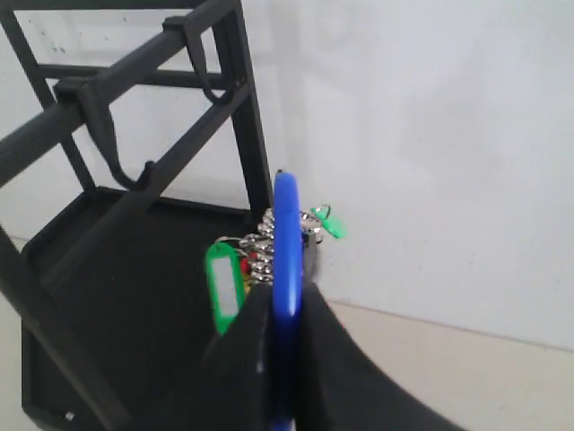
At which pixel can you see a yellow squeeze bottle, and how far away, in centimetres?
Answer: Not in view.
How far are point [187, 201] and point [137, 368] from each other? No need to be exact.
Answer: 19 cm.
